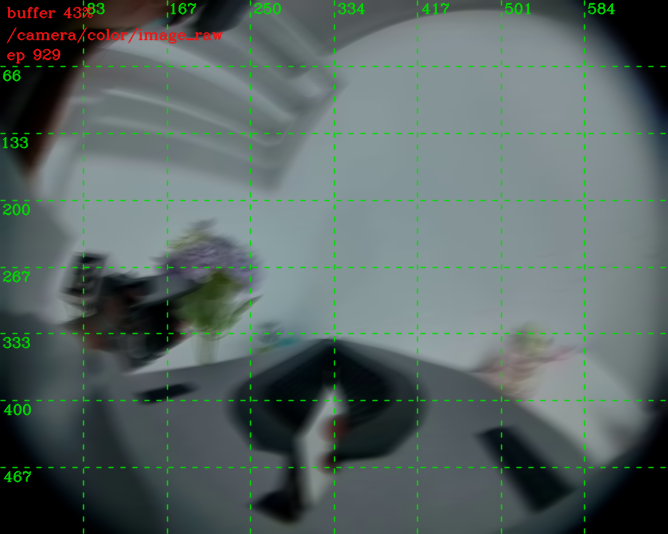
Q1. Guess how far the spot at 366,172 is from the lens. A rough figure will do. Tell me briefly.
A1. 503 millimeters from the camera.

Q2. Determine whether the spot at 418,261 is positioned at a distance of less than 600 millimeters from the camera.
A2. yes

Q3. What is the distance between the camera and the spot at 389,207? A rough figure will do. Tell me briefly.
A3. Maybe 468 millimeters.

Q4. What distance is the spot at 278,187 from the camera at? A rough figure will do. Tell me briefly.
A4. That's 771 millimeters.

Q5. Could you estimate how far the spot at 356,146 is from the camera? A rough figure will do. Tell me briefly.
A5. Roughly 519 millimeters from the viewpoint.

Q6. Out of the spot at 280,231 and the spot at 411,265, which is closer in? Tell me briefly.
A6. That would be the spot at 411,265.

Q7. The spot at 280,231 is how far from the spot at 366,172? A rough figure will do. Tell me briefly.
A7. They're about 488 millimeters apart.

